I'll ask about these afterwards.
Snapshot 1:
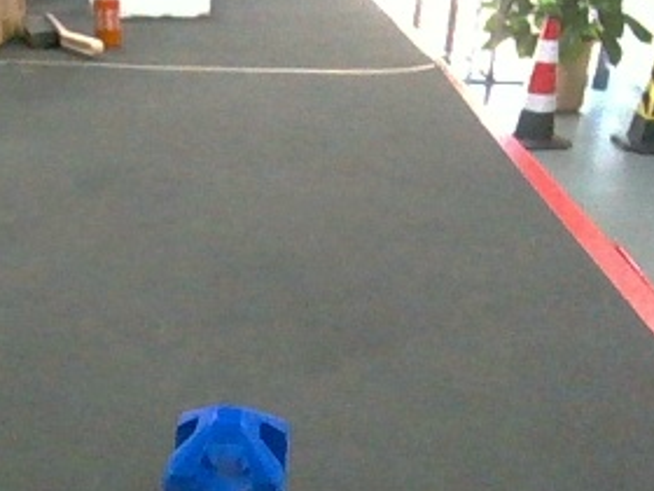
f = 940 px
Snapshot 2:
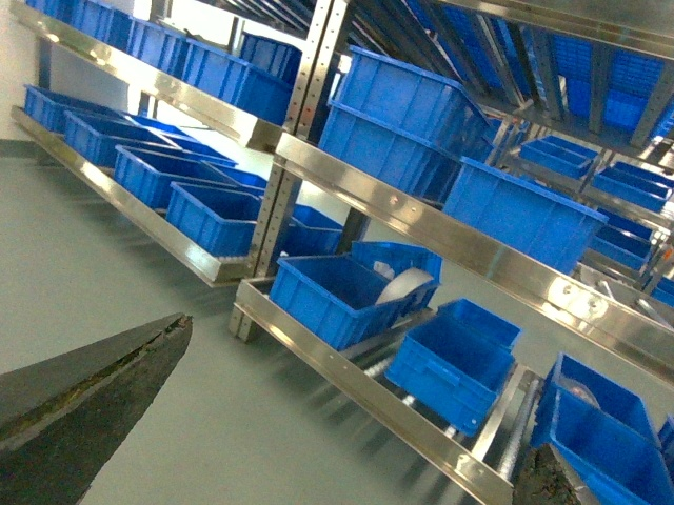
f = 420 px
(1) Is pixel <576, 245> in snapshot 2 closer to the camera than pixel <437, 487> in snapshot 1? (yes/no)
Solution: no
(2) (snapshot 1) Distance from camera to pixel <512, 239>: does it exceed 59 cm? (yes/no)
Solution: yes
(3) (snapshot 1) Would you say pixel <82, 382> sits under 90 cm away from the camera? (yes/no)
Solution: yes
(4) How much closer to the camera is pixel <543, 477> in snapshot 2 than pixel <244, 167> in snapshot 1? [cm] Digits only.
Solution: 89.4
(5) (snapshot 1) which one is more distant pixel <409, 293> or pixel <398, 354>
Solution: pixel <409, 293>
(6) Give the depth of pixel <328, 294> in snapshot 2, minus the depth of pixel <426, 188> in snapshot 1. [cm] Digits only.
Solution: 37.4
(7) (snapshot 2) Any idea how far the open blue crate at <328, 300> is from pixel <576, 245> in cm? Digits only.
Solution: 72.4
